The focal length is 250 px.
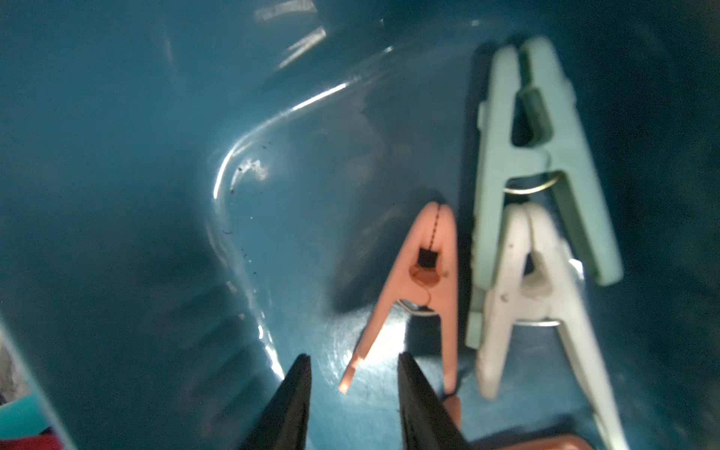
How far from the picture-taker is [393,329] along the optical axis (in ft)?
0.33

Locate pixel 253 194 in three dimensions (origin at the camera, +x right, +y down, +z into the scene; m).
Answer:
(-0.042, -0.011, 0.104)

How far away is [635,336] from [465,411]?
5.9 cm

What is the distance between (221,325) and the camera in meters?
0.11

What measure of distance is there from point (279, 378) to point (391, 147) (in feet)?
0.39

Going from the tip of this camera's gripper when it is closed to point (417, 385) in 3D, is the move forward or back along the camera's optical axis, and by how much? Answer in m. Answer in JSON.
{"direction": "back", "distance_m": 0.019}

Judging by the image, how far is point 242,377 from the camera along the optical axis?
0.379 ft

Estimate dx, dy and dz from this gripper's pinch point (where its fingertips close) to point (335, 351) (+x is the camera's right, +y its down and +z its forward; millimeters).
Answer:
(-9, 3, 17)

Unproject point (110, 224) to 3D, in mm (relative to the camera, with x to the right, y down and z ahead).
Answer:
(-80, 0, 82)

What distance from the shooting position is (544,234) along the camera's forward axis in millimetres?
63

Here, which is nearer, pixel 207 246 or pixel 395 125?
pixel 395 125

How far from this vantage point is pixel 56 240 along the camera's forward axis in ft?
0.23

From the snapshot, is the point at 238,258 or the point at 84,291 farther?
the point at 238,258

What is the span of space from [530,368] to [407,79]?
9.5 cm

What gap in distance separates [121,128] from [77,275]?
4.3cm

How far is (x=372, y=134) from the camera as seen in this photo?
82 millimetres

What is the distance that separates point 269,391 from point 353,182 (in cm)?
10.7

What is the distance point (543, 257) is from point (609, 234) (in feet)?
0.04

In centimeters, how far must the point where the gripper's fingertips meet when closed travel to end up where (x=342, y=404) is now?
3.9

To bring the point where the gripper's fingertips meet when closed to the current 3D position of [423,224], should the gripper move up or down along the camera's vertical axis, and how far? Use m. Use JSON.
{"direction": "up", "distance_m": 0.050}

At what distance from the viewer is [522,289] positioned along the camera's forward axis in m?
0.07

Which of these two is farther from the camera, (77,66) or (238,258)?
(238,258)

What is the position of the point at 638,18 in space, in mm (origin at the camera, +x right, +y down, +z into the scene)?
(58, -39, 51)

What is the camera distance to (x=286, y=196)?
0.326 feet

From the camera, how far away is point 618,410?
0.248 ft
